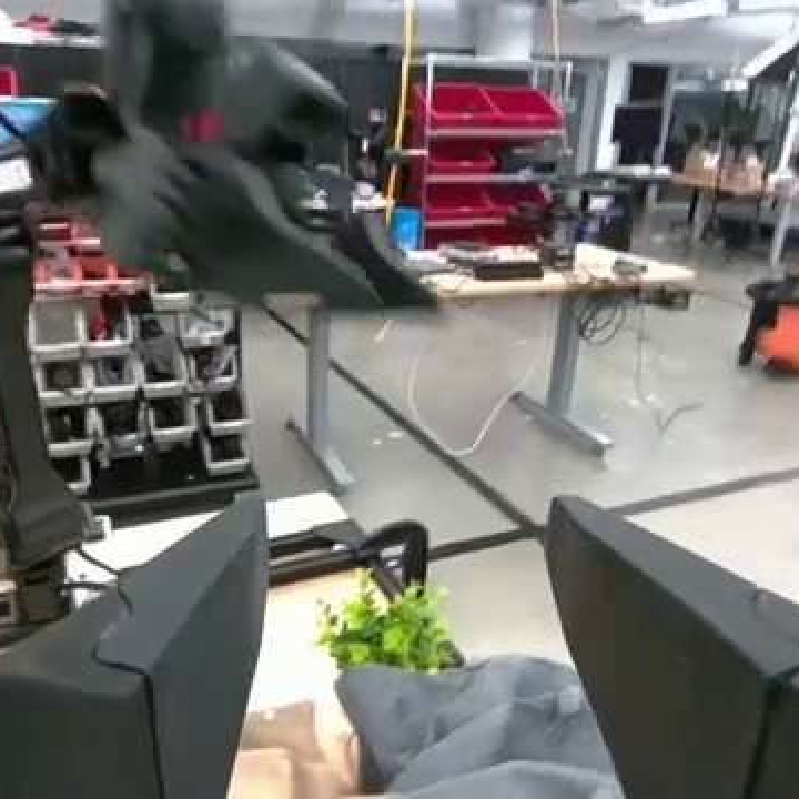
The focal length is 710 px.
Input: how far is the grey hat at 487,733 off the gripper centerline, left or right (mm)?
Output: Best guess: 84 mm to the right.
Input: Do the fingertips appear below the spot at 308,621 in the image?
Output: No.
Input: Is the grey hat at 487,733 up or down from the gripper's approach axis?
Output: You'd move down.
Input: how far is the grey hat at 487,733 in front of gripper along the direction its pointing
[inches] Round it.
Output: 10 in from the fingertips.
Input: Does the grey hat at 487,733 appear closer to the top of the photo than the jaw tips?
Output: No.
